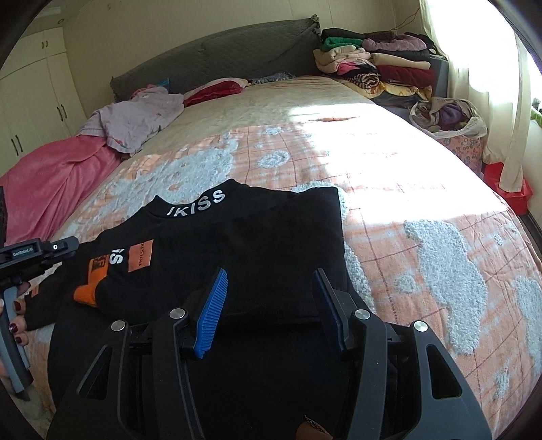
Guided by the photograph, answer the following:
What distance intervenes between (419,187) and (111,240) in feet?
1.597

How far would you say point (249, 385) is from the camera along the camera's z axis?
119 mm

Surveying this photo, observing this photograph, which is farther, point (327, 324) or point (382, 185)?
point (382, 185)

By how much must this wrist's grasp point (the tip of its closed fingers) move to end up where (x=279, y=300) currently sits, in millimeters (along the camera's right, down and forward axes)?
(8, 30, 37)

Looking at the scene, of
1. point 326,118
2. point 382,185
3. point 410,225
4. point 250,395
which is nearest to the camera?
point 250,395

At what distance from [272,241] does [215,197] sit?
11.8 centimetres

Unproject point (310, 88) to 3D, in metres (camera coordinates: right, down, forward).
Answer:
(0.213, -0.690, 0.906)

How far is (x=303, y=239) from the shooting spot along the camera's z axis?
0.203 meters

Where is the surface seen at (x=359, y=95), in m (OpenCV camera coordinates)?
(0.384, -0.535, 0.705)

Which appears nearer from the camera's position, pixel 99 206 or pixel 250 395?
pixel 250 395

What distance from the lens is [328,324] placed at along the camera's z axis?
81 millimetres

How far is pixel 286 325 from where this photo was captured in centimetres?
14.9

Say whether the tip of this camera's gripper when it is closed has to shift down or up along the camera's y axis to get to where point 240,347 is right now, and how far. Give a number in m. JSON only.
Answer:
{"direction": "down", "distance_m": 0.063}

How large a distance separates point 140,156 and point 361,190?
722mm

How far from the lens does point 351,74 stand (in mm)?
1082

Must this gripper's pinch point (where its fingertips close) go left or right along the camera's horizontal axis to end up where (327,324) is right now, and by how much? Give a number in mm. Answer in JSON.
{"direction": "right", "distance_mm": 25}

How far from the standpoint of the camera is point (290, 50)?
1339mm

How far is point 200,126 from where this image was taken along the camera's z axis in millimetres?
697

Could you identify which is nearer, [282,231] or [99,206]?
[282,231]

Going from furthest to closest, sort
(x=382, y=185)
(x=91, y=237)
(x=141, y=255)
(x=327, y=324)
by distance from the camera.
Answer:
(x=91, y=237) > (x=382, y=185) > (x=141, y=255) > (x=327, y=324)

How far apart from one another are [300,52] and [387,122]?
1497 millimetres

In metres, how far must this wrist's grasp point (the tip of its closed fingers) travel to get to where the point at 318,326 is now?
0.059

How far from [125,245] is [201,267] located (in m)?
0.147

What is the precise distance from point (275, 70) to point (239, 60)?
1.110 ft

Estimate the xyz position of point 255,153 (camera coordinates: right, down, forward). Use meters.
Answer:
(-0.029, -0.140, 0.408)

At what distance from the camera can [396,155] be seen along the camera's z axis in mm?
323

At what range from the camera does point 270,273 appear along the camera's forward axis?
0.189 metres
